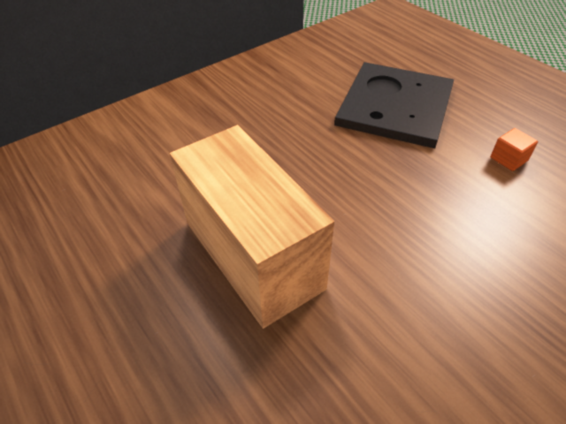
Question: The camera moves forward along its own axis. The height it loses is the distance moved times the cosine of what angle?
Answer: 42 degrees

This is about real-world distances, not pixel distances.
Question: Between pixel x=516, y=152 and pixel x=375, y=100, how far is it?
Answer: 15.9 centimeters

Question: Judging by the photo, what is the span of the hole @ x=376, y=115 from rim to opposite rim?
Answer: 1.5 centimeters

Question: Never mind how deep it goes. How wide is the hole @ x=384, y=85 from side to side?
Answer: 4.1 centimeters

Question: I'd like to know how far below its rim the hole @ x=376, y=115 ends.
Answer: 0.8 centimeters

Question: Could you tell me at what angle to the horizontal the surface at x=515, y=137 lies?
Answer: 0 degrees

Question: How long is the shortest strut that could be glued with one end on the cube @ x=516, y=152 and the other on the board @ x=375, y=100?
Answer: 5.4 centimeters

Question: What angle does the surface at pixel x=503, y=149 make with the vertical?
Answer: 0 degrees

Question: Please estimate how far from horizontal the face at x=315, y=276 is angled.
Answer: 90 degrees

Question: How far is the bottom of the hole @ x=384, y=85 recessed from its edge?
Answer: 0.5 centimeters

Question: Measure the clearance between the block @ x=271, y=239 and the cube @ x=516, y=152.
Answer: 23.2 centimeters

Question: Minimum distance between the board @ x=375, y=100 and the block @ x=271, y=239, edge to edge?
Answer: 14.1 centimeters

